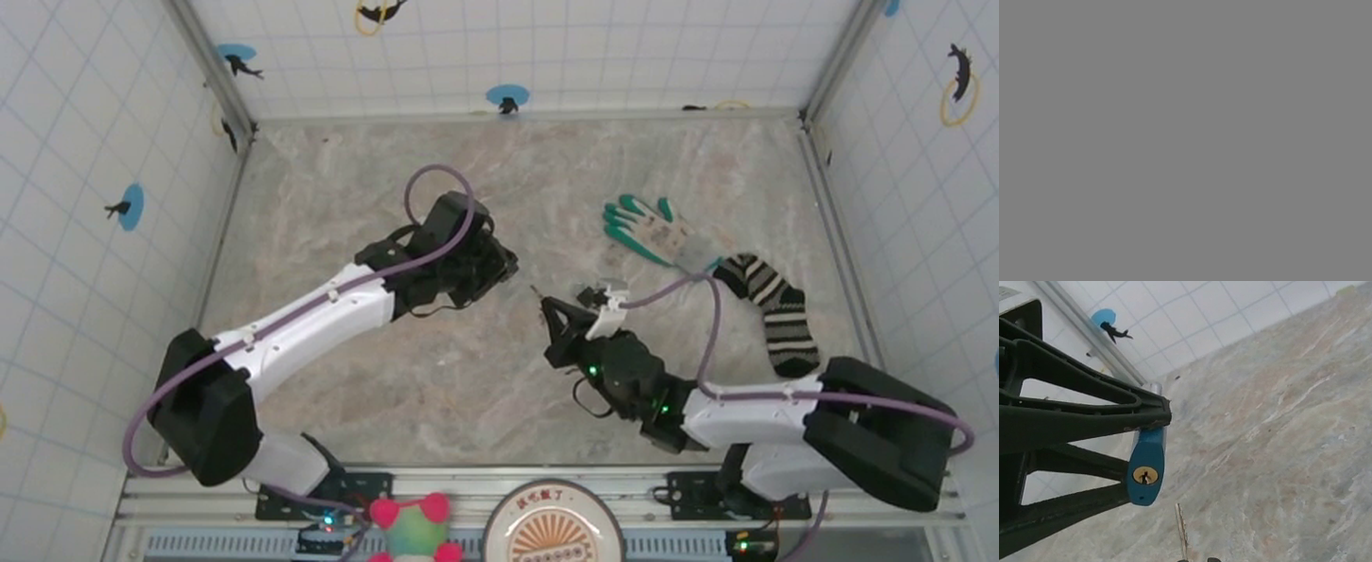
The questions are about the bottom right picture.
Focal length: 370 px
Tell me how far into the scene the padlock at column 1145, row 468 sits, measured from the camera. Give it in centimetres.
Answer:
15.2 centimetres.
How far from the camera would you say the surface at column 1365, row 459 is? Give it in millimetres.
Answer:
290 millimetres.
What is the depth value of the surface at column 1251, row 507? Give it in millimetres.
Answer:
335 millimetres.
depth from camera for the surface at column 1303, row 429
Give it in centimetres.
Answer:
36.8 centimetres.
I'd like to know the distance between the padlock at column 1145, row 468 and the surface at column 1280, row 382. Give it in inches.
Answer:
13.7 inches.
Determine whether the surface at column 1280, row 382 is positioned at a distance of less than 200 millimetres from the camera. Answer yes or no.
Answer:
No.
